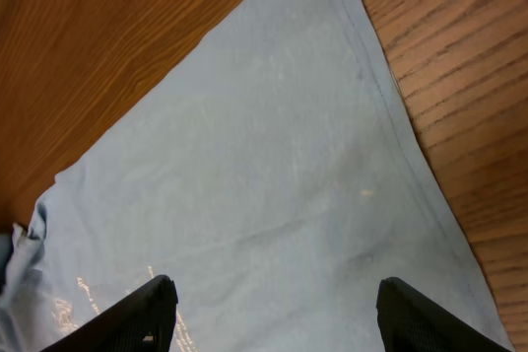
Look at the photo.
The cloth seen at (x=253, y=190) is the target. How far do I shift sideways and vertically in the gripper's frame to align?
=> left: 1.7cm, then down: 3.6cm
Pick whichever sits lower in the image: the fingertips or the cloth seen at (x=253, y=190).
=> the fingertips
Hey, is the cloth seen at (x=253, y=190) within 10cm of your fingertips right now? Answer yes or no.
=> no
